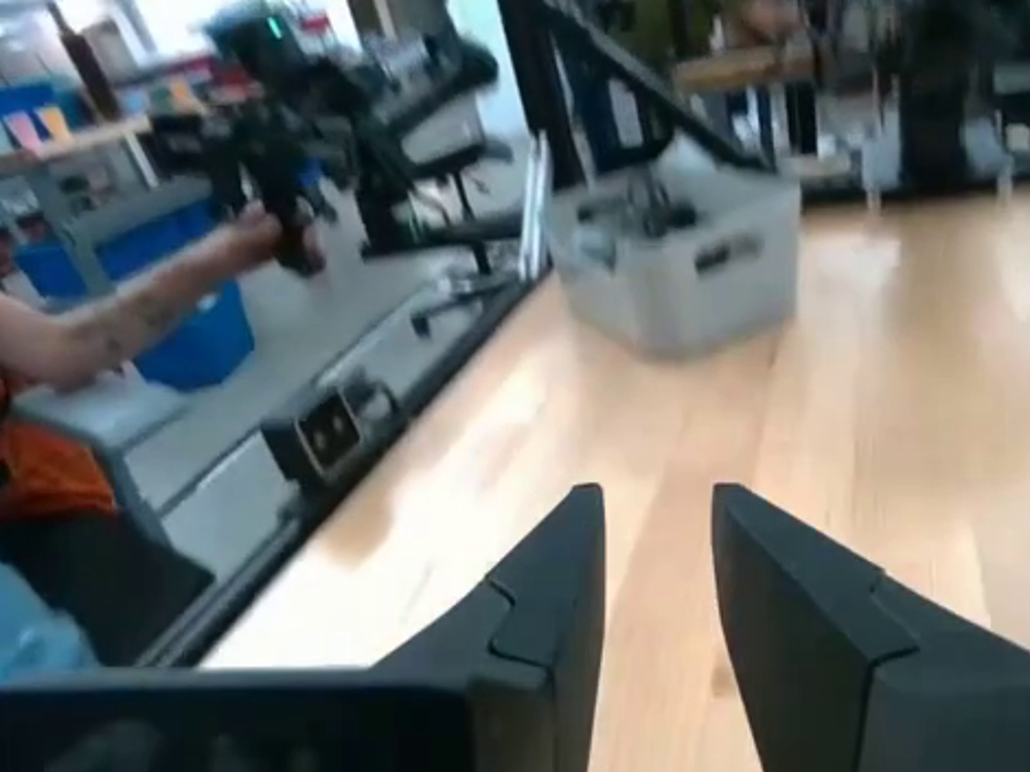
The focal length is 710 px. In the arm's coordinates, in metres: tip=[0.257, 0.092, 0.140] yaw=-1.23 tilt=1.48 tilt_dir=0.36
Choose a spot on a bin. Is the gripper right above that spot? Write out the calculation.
Bin: pixel (682, 264)
Where the gripper would land: below the picture
Error right in the picture ≈ 0.024 m
Error up in the picture ≈ 0.349 m
Picture right, in the arm's axes = (cos(yaw), sin(yaw)) = (cos(-1.23), sin(-1.23)) = (0.334, -0.942)
Picture up, in the arm's axes = (-sin(yaw), cos(yaw)) = (0.942, 0.334)
Move = error right × picture right + error up × picture up = 0.024 × (0.334, -0.942) + 0.349 × (0.942, 0.334) = (0.337, 0.094) m
Goal = tip + move = (0.257, 0.092) + (0.337, 0.094) = (0.594, 0.186) m
Distance to move = √(0.337² + 0.094²) = 0.350 m
Lined up (within 0.02 m)? 0.350 ≥ 0.02, so no
